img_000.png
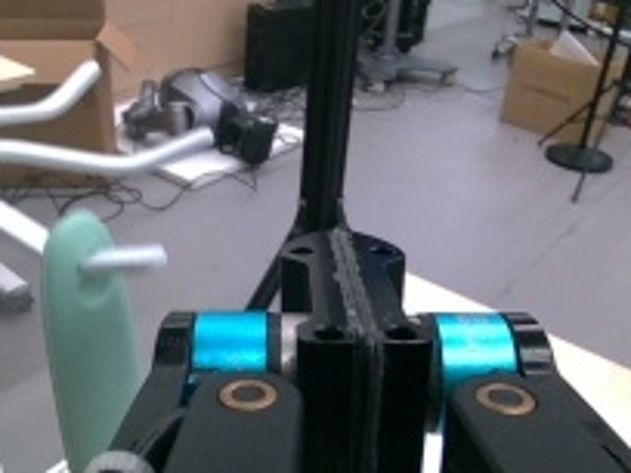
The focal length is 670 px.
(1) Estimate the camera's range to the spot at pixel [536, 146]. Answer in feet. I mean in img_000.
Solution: 9.9 feet
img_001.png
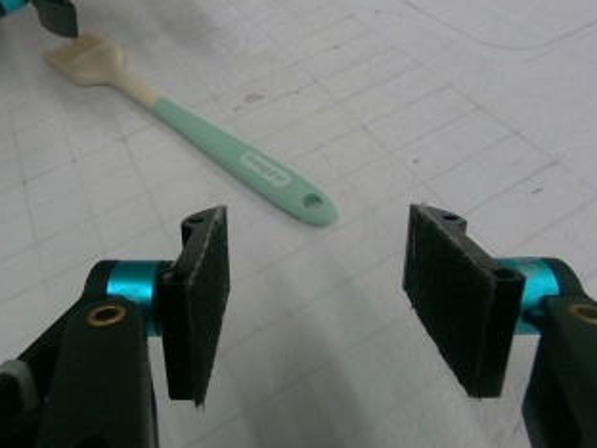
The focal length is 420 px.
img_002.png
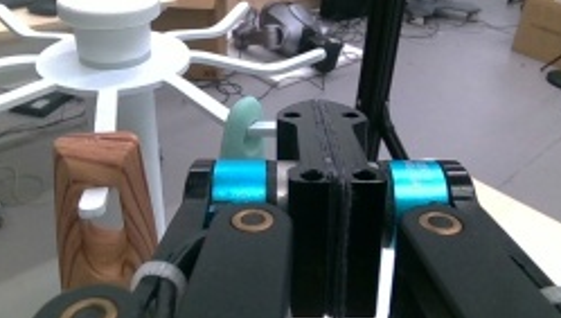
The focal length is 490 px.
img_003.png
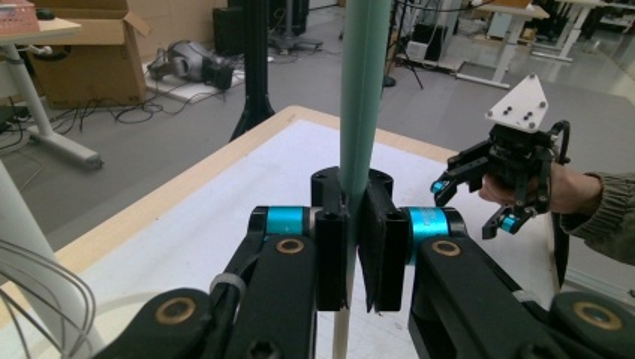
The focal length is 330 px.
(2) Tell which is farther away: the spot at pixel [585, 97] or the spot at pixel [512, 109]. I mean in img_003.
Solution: the spot at pixel [585, 97]
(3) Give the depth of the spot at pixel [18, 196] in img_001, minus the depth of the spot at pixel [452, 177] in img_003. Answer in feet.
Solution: -0.7 feet
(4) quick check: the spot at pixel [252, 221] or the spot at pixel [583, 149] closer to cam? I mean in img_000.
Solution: the spot at pixel [252, 221]
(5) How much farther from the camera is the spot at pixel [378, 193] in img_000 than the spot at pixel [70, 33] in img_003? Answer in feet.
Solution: 4.2 feet
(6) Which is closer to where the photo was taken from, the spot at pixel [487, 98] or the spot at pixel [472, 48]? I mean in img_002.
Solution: the spot at pixel [487, 98]
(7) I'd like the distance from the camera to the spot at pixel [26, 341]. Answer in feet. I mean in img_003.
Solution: 1.0 feet
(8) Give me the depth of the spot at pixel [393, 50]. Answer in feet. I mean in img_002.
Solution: 4.9 feet
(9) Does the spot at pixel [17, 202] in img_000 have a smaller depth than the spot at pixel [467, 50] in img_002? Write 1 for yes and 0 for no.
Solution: 1
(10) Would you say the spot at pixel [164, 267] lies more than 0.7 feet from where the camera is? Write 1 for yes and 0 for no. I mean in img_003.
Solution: 1
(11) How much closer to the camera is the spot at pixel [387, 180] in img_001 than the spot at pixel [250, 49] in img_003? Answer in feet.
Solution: 4.0 feet
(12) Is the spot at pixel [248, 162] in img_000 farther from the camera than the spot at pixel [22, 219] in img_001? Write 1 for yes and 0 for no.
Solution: 1
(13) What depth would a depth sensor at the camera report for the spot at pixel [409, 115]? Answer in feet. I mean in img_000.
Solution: 10.6 feet
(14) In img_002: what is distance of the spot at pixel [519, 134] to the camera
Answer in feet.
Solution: 7.2 feet
